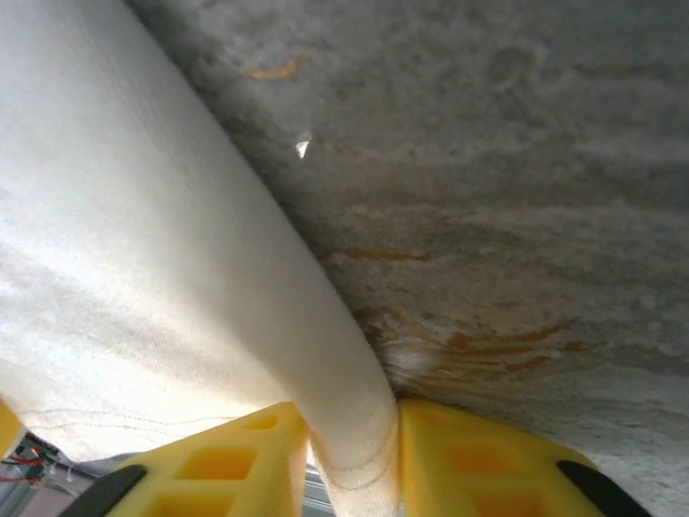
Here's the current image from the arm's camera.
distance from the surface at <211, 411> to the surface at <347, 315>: 0.06 meters.
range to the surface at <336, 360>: 0.07 meters.
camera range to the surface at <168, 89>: 0.05 meters.
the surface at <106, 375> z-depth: 0.11 meters.
